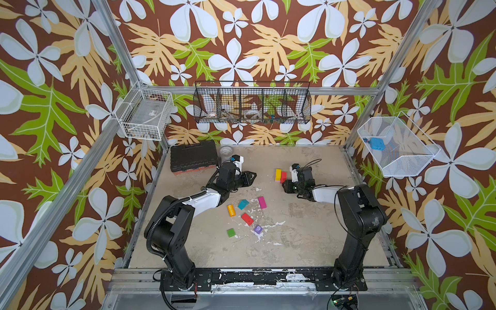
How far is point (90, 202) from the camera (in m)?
0.649
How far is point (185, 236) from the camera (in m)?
0.500
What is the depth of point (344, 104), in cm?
103.0
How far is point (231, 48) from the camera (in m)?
0.808
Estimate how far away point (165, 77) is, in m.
0.908
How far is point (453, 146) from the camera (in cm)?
60.7
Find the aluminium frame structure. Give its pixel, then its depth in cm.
(399, 287), 74.1 cm
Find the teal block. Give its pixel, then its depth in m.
(243, 203), 0.952 m
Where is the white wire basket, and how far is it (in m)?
(144, 114), 0.873 m
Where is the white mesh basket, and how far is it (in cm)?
(408, 151), 78.8 cm
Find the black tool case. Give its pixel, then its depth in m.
(190, 156), 1.120 m
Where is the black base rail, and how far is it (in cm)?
(243, 280), 76.4 cm
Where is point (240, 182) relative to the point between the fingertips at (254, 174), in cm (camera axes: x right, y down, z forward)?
-6.1, 3.1, -10.0
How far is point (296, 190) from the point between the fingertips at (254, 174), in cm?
21.4
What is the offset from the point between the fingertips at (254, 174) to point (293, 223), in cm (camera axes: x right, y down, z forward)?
18.9, 23.5, -0.2
